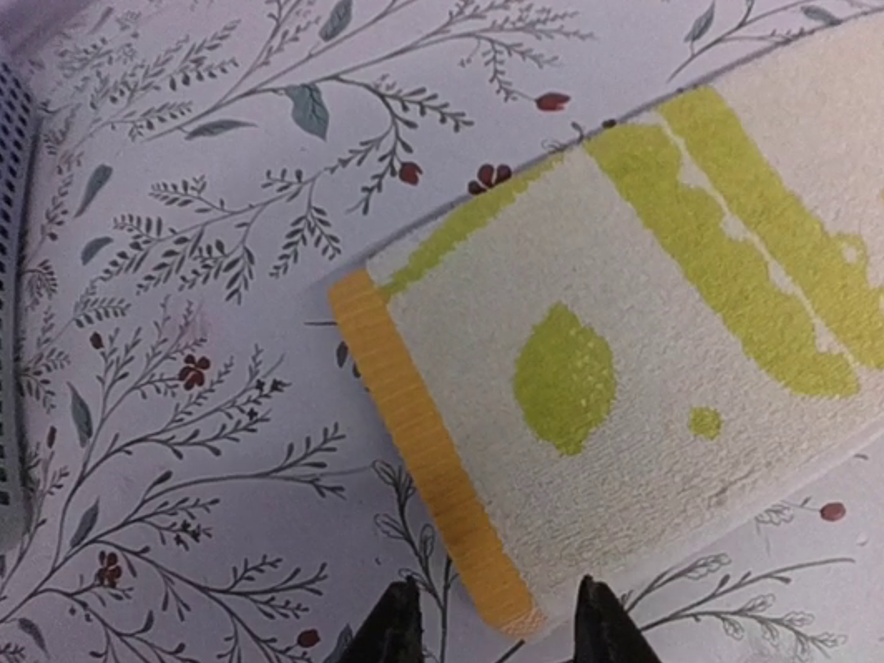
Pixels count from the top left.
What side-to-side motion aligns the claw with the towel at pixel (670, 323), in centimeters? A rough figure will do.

5 cm right, more or less.

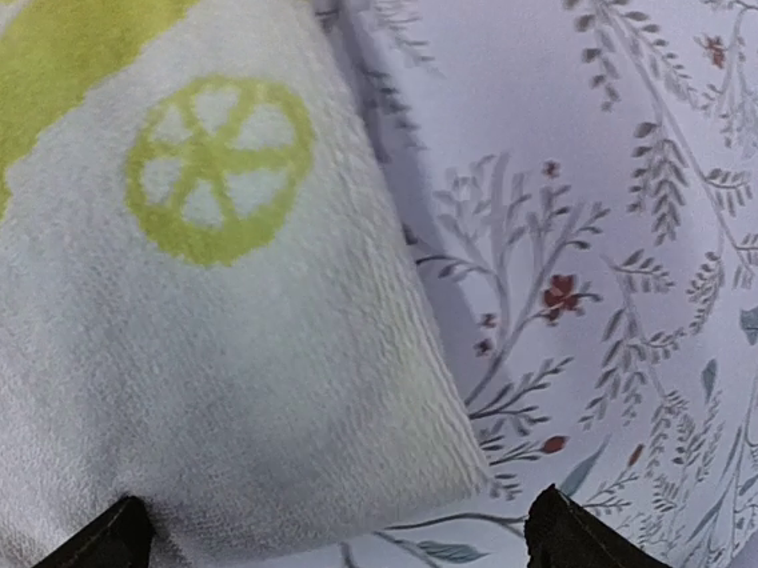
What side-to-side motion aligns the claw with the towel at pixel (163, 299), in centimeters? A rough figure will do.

3 cm left, more or less.

